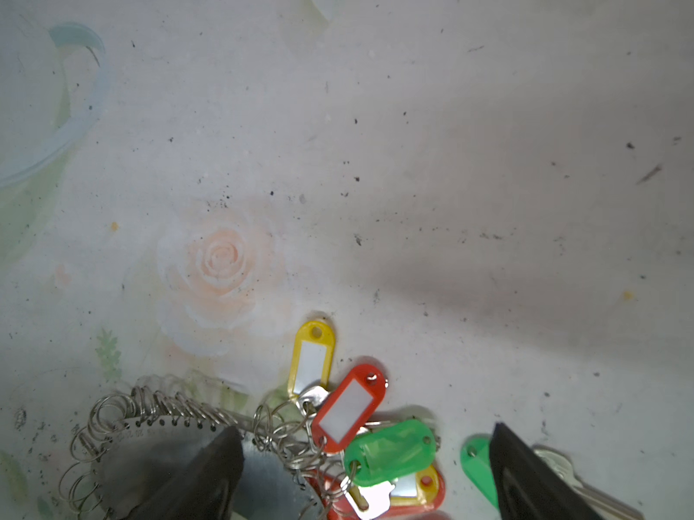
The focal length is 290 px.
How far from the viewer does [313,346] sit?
0.163 m

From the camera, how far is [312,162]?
0.552 ft

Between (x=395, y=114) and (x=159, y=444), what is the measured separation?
0.798 ft

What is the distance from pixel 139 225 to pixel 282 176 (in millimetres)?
107

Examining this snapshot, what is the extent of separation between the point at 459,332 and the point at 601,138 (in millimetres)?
105

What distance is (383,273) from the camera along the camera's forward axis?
0.155 metres

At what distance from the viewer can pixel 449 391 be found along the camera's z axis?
0.475ft

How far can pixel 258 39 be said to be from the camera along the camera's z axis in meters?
0.179

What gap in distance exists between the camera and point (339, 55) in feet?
0.538

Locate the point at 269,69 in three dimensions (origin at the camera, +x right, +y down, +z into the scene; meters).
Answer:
(-0.044, -0.102, 0.177)

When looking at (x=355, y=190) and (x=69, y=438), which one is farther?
(x=69, y=438)

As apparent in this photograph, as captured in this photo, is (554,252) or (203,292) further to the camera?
(203,292)

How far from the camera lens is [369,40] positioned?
0.523ft

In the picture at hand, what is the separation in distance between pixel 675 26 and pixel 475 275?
0.416ft

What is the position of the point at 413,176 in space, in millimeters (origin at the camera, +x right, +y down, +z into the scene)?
(35, -40, 151)

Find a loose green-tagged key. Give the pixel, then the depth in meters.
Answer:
[476, 466], 0.138 meters

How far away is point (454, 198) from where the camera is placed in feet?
0.475

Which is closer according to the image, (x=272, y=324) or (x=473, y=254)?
(x=473, y=254)
